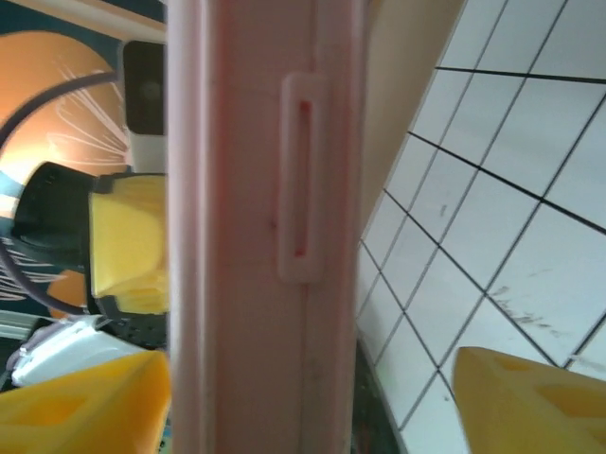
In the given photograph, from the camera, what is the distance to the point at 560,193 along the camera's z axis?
0.305 meters

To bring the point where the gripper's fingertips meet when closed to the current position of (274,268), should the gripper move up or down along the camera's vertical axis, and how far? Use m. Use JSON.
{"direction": "up", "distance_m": 0.028}

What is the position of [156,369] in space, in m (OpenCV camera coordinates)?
(-0.033, 0.031, 0.084)

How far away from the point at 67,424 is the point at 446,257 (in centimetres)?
42.1

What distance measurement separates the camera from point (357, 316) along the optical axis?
61.5cm

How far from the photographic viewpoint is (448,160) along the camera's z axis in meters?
0.471

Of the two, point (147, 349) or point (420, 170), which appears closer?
point (147, 349)

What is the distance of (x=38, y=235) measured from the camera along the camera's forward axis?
0.713ft

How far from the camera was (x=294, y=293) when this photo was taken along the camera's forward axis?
61mm

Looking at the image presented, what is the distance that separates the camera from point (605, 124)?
0.282 meters

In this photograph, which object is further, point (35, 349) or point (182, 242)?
point (35, 349)

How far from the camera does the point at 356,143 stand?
61mm

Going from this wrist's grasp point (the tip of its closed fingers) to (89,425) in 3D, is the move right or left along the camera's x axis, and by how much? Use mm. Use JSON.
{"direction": "left", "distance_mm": 37}

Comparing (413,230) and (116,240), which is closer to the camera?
(116,240)

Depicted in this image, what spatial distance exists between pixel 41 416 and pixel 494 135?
0.438 m

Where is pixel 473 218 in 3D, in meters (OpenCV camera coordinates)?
(0.183, -0.014, 0.399)

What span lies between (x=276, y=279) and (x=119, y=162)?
0.586 metres

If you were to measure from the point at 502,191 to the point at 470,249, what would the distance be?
0.067 meters

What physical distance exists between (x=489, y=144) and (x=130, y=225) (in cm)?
39.7

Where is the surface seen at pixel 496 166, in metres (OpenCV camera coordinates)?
(0.200, -0.066, 0.384)

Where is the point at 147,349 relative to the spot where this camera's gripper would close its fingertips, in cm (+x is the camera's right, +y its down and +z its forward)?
(-13.0, 6.3, 21.3)

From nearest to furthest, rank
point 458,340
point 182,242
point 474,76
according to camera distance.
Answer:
point 182,242, point 458,340, point 474,76

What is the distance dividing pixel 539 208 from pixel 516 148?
0.245 ft

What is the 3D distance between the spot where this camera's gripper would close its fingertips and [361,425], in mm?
454

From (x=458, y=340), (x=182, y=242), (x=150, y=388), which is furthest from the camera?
(x=458, y=340)

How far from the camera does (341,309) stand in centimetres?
6.3

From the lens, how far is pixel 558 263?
0.291 m
